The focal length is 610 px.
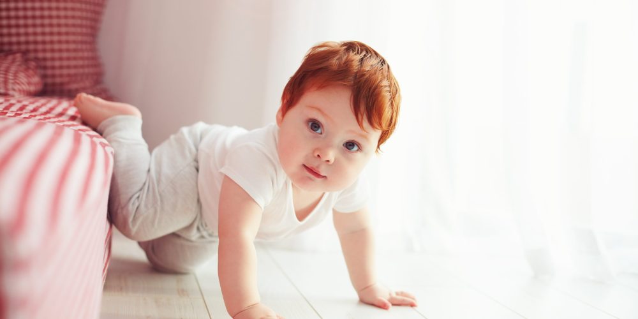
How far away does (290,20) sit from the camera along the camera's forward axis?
1566 millimetres

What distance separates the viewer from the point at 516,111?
4.86 ft

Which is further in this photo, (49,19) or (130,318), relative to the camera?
(49,19)

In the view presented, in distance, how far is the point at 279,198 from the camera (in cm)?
103

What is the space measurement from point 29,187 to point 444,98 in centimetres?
135

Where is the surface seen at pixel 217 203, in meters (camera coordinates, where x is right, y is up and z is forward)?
(-0.18, -0.08, 1.07)

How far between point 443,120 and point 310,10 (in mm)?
476

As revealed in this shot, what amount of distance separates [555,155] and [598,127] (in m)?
0.12

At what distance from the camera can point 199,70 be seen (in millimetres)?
1750

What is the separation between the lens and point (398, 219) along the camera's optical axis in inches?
65.1

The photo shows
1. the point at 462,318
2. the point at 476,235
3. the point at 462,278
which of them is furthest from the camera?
the point at 476,235

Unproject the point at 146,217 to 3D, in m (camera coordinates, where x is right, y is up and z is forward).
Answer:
(-0.30, -0.10, 1.06)

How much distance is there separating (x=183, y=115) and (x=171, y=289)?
2.51 ft

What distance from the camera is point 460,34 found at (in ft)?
5.31

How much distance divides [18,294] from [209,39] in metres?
1.40

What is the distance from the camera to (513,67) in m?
1.49

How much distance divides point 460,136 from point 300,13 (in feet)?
1.80

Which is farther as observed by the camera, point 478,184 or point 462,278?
point 478,184

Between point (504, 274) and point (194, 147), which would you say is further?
point (504, 274)

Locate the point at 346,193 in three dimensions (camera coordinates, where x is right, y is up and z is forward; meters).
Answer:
(0.05, -0.06, 1.10)

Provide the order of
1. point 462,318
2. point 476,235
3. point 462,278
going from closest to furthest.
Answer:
point 462,318
point 462,278
point 476,235

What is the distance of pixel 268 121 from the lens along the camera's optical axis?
157 cm

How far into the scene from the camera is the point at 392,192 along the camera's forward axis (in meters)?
1.64
